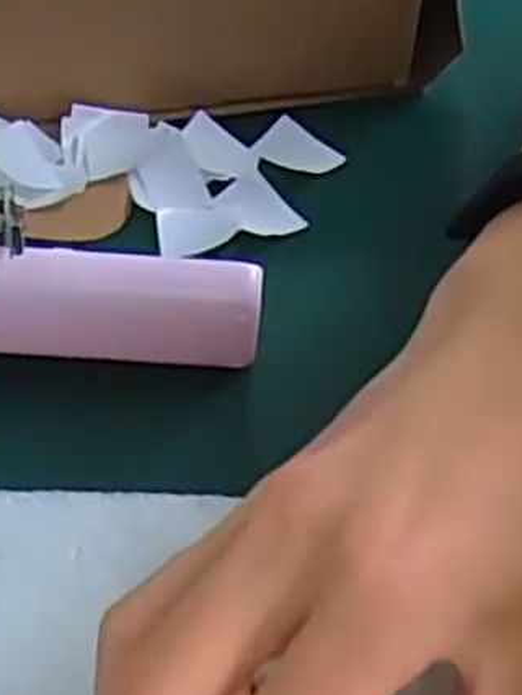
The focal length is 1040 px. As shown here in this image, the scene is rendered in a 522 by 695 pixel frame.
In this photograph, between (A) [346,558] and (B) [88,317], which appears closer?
(A) [346,558]

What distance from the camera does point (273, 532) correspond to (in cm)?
20.0

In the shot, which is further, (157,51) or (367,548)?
(157,51)

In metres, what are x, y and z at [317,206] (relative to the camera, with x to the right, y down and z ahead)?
(0.020, -0.050, 0.363)

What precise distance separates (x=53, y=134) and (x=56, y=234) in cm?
4.5

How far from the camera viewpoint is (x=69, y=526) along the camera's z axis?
280mm

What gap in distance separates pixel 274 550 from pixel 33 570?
0.330 ft

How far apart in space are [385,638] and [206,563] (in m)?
0.039

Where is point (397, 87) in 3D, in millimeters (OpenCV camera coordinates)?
(52, -99, 392)

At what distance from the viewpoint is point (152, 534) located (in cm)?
27.9

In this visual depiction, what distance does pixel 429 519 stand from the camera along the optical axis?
7.73 inches

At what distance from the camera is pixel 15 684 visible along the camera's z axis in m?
0.259

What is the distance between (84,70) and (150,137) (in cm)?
3.4

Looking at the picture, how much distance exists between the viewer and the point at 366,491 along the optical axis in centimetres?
19.9

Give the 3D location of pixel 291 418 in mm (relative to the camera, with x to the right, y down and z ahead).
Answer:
(10, 24, 353)

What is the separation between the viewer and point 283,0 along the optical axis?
0.349 meters

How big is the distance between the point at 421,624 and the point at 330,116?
23.9cm

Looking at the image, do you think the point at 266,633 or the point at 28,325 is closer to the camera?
the point at 266,633

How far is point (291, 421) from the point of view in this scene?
1.156ft

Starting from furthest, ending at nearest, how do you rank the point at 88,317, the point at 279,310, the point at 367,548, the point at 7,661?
the point at 279,310
the point at 88,317
the point at 7,661
the point at 367,548

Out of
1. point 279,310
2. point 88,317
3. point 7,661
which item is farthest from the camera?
point 279,310

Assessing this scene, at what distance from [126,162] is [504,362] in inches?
7.32

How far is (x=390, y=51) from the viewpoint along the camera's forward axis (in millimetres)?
376
